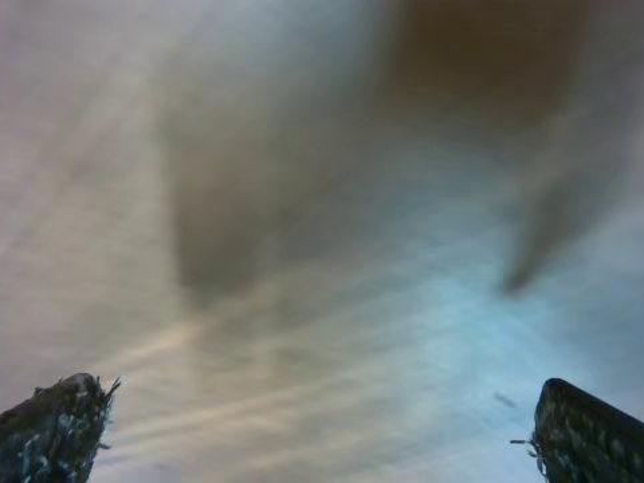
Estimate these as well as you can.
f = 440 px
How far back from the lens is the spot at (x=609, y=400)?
12.1 cm.
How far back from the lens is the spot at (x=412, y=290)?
11.7 cm.
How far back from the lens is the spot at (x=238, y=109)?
10.1 cm.
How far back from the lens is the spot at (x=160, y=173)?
11.5 cm.
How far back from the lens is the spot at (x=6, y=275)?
15.1 cm.
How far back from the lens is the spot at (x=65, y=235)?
13.5 cm.
